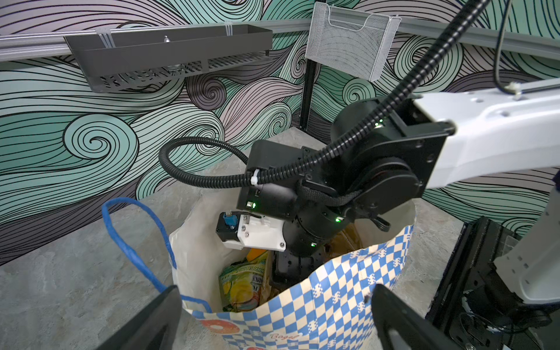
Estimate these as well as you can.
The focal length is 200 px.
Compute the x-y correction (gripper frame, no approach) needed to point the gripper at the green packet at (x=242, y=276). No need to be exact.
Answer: Left by 0.06 m, down by 0.22 m.
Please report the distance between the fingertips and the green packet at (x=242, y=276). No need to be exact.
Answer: 0.30 m.
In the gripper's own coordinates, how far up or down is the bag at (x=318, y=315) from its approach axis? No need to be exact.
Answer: Down by 0.10 m.
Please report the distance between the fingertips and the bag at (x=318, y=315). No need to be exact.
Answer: 0.12 m.
